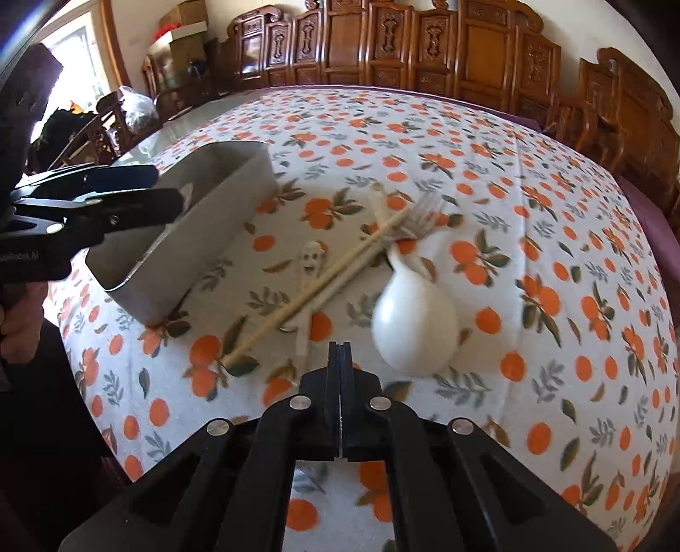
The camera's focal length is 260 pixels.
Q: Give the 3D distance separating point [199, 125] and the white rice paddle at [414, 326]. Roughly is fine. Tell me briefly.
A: Close to 73 cm.
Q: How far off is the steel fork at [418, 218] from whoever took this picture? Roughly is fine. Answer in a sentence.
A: I'd estimate 22 cm.
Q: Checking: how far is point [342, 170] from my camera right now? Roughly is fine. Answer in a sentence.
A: The depth is 28 cm.
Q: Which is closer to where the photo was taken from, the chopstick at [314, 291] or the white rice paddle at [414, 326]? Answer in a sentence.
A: I'd say the white rice paddle.
